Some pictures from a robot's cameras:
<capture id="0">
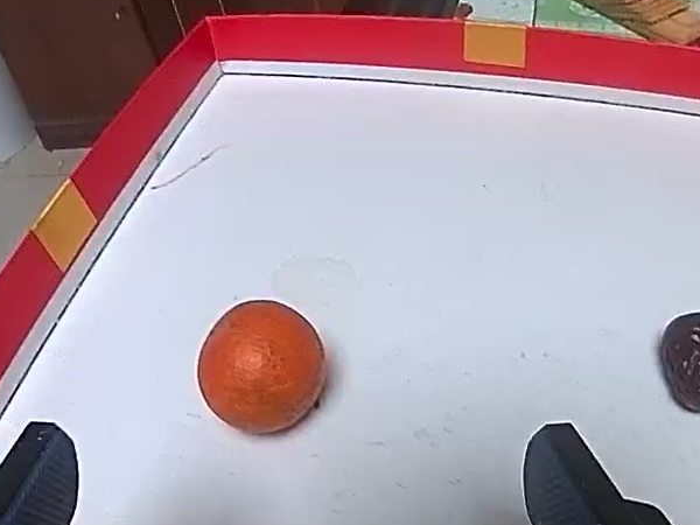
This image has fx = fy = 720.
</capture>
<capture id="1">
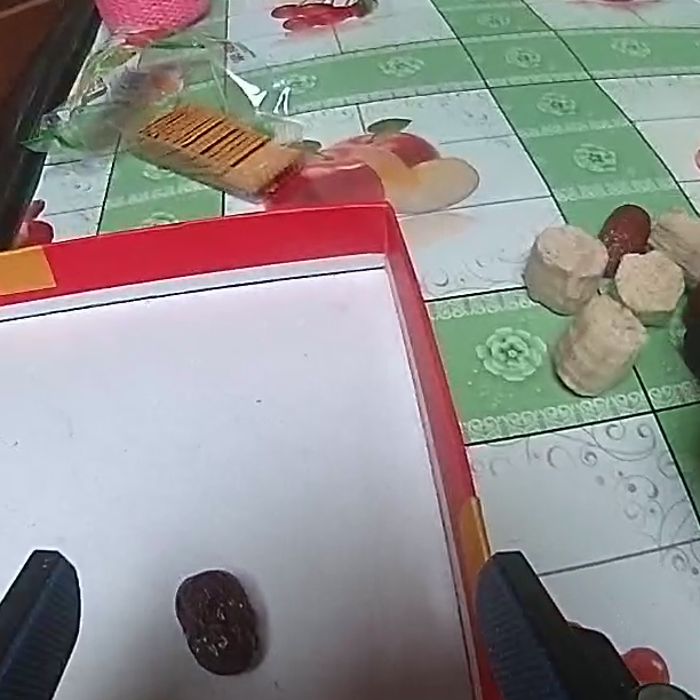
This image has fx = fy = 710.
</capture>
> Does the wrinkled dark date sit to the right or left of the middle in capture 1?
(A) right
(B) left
B
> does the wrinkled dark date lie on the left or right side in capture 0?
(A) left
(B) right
B
